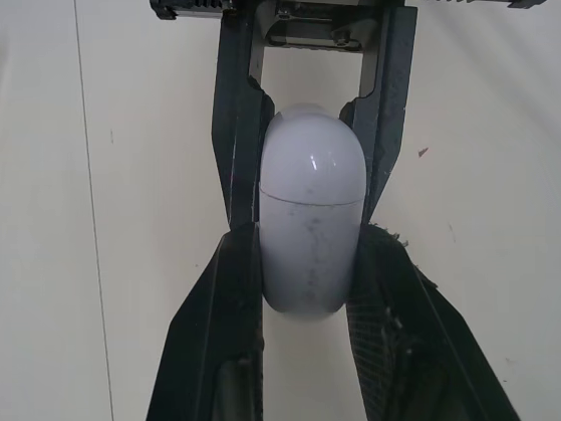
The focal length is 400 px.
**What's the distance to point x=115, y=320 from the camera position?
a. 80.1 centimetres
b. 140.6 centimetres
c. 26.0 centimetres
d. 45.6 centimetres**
c.

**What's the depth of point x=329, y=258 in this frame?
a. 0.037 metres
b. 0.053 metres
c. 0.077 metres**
c.

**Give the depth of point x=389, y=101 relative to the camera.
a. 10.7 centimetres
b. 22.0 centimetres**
a.

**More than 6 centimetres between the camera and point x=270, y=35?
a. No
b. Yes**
b.

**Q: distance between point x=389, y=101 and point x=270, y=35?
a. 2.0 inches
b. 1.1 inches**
a.

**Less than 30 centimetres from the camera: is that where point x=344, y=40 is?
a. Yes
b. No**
a.

